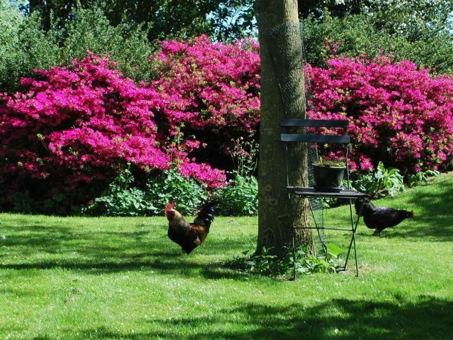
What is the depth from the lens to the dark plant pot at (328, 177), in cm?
615.6
